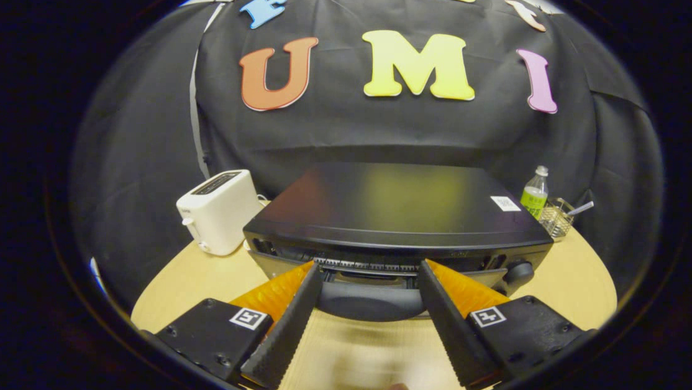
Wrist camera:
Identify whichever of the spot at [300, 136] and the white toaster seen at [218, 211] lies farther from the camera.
The spot at [300, 136].
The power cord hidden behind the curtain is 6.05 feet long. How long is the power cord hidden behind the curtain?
The power cord is 6.05 feet long.
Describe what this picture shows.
A gripper with two jaws faces a black oven-like appliance on a table, with a white toaster on the left, a bottle on the right, and colorful letters on a black cloth behind.
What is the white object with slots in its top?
It is a toaster.
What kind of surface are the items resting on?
A light wooden table
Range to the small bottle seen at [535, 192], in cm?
26.9 centimetres.
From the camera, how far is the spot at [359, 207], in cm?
20.5 centimetres.
